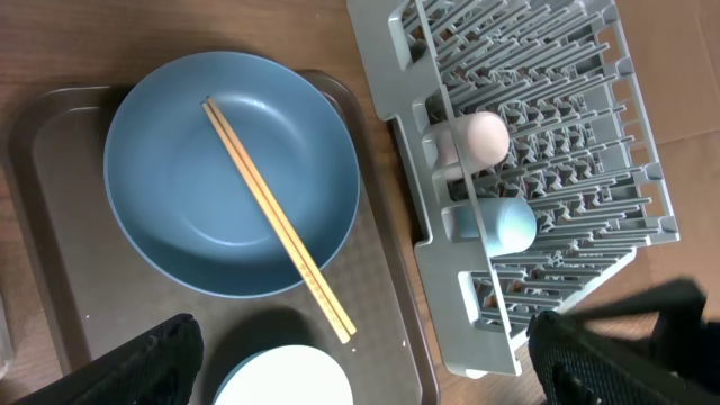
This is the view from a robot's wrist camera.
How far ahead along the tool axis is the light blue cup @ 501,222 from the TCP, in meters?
Roughly 0.256 meters.

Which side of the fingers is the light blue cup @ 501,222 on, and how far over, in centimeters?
Right by 14.1 centimeters.

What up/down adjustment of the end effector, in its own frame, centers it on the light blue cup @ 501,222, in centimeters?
Down by 10.9 centimeters.

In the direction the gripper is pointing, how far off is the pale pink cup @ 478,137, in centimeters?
Roughly 28.9 centimeters.

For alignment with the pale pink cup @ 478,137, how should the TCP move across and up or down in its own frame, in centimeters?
Right by 11.7 centimeters / down by 3.1 centimeters.

